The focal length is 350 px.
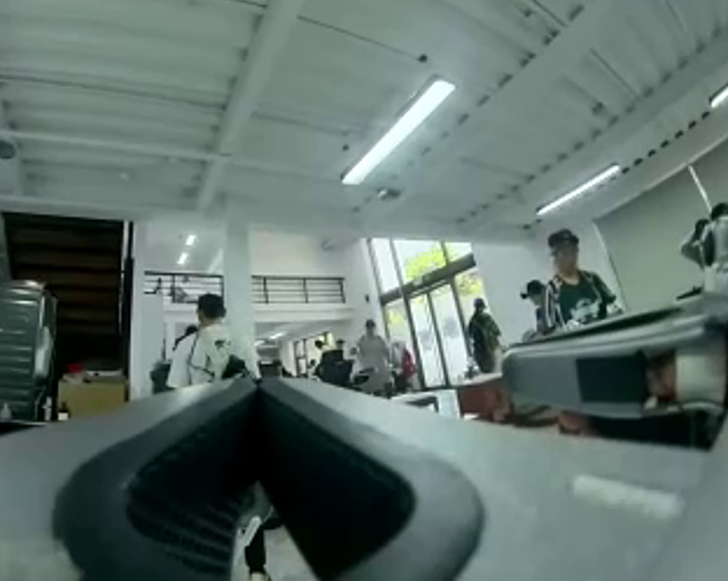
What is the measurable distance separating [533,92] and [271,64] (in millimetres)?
1895

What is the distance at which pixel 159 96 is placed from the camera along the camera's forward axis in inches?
67.49

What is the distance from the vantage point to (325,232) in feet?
12.461

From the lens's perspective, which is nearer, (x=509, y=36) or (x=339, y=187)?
(x=509, y=36)

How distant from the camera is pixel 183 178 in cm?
265.0

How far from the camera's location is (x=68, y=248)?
2.768 meters

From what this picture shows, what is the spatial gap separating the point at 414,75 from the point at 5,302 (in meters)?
3.635

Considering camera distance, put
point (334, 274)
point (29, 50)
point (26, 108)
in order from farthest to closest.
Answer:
point (334, 274) → point (26, 108) → point (29, 50)

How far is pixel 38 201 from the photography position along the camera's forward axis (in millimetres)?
2042

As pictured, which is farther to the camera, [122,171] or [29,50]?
[122,171]

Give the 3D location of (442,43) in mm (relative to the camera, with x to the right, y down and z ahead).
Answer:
(582, -1485, 1923)

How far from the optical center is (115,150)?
205.1 centimetres

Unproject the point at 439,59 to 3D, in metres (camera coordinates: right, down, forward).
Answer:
(0.582, -1.457, 2.060)

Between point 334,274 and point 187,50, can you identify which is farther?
point 334,274

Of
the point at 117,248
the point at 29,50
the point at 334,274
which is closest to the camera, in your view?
the point at 29,50

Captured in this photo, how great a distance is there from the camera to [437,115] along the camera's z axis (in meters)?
2.656

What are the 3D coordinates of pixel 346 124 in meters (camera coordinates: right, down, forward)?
(-0.085, -1.243, 2.511)

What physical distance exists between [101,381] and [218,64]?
249.7 centimetres

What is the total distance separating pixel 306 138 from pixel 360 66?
777 mm

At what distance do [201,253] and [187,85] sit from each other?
2.567 m

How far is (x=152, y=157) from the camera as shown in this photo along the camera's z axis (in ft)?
7.411

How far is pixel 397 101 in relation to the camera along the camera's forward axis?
93.61 inches

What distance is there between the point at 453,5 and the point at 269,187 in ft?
7.187
